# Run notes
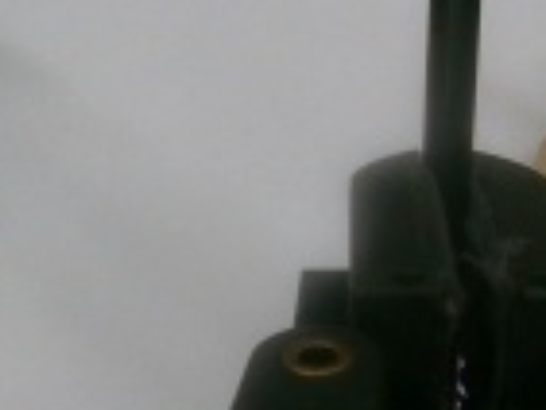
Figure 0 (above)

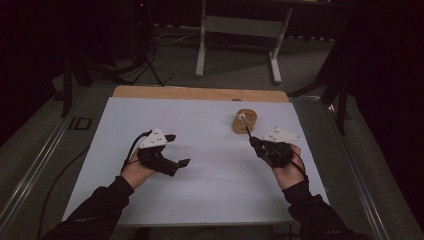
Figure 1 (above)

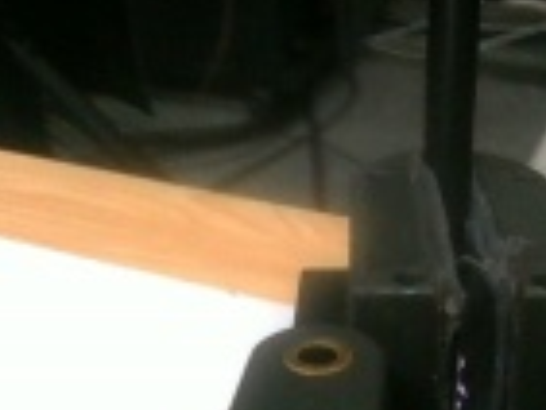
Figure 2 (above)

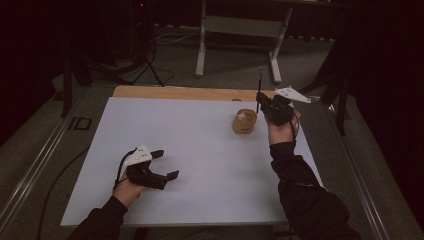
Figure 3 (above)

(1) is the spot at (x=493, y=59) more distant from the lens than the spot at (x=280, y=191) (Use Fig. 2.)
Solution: yes
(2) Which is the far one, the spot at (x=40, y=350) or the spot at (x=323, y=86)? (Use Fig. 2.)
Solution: the spot at (x=323, y=86)
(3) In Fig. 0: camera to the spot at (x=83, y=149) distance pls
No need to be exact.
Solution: 30 cm
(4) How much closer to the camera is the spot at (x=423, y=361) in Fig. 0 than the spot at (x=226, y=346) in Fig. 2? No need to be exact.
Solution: 31 cm
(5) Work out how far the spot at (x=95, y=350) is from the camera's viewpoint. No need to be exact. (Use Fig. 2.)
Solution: 40 cm
